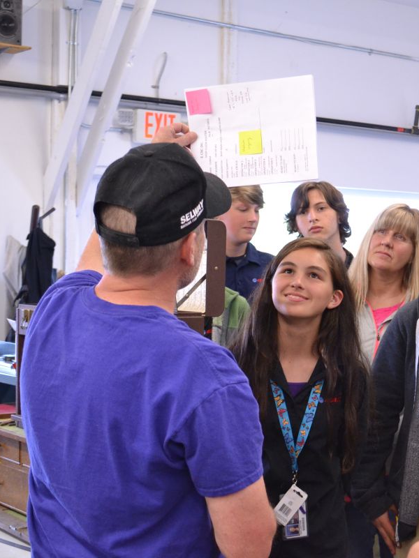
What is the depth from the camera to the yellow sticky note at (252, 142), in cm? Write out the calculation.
Edges: (250, 130), (250, 155)
True size parallel to the image plane ≈ 6.5 cm
Size in pixels = 155 − 130 = 25 px
Focal length ≈ 820 px
Distance from the camera = focal length × true size / size in pixels = 820 × 6.5 / 25 = 213.2 cm
